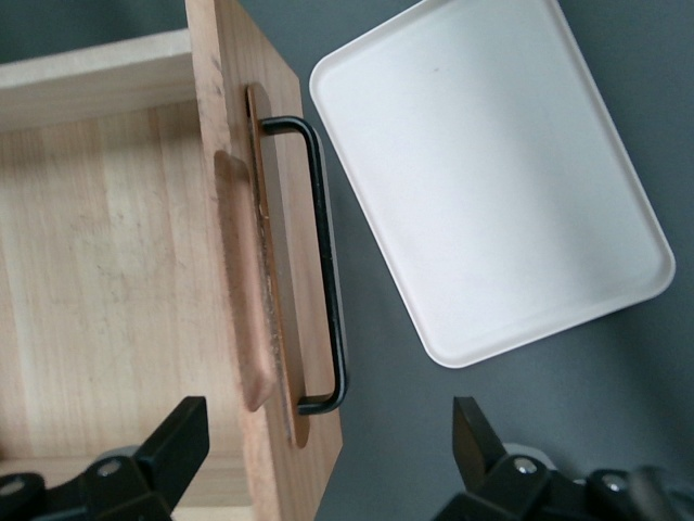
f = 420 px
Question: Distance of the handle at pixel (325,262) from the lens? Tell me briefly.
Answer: About 8.9 inches from the camera.

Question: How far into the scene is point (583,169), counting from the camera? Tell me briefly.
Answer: Depth: 17.2 inches.

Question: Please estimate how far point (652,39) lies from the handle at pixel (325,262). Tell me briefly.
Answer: About 17.0 inches.

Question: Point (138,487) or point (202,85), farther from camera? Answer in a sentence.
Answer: Point (202,85) is farther.

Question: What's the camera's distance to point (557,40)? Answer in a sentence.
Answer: The depth is 17.0 inches.

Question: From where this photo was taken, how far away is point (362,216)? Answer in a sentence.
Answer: I'd estimate 19.1 inches.

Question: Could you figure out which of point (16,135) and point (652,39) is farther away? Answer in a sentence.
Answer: It would be point (652,39).

